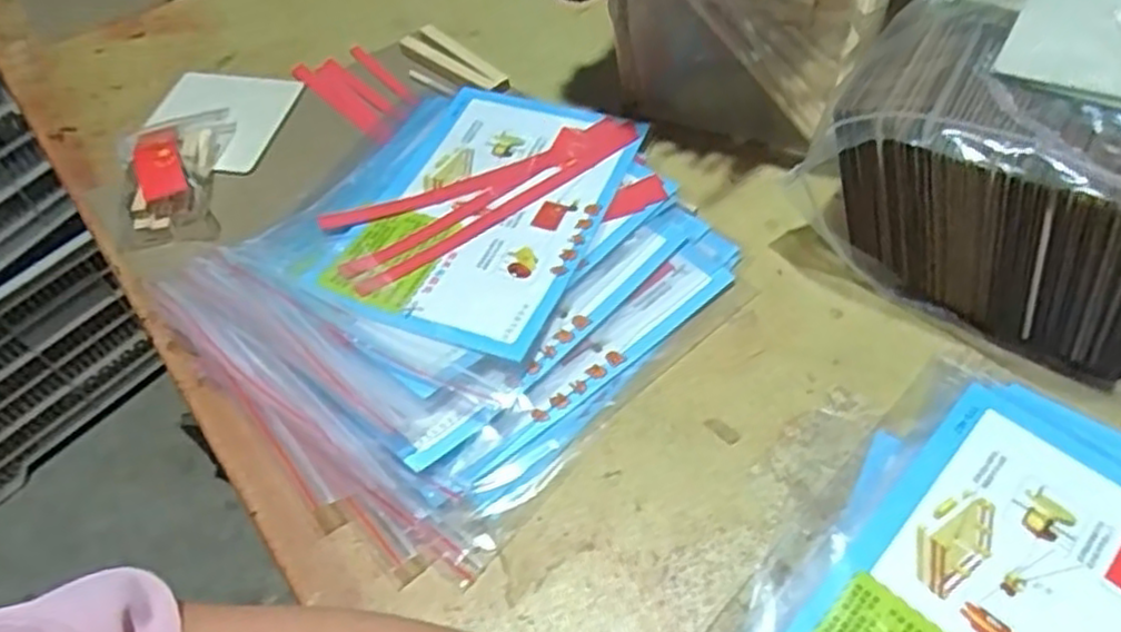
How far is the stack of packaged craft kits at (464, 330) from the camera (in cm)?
45.9
